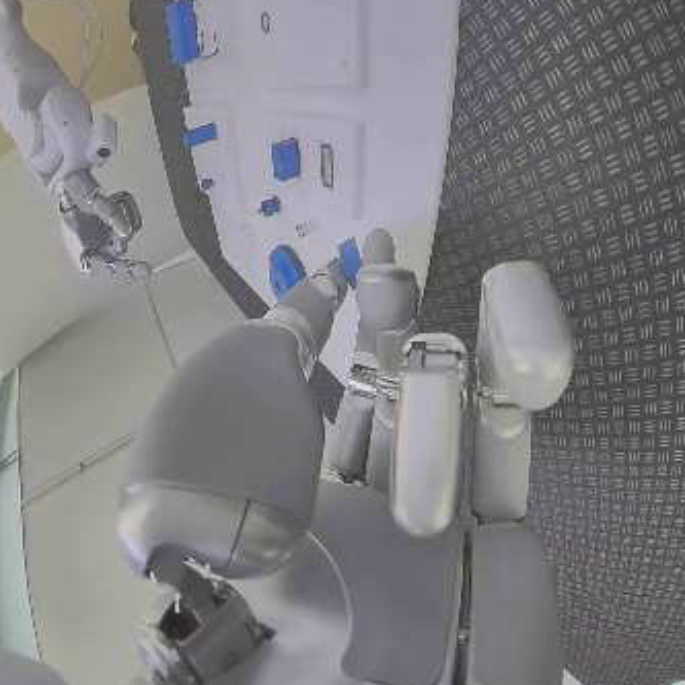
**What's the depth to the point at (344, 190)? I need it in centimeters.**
I'd estimate 17.4 centimeters.

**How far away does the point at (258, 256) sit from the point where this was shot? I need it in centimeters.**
Roughly 34.3 centimeters from the viewpoint.

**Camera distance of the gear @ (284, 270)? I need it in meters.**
Estimated at 0.268 meters.

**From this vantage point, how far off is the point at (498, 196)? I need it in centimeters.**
Looks like 11.3 centimeters.

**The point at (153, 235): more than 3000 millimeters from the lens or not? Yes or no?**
No.

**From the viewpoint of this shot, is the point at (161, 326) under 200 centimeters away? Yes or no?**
Yes.

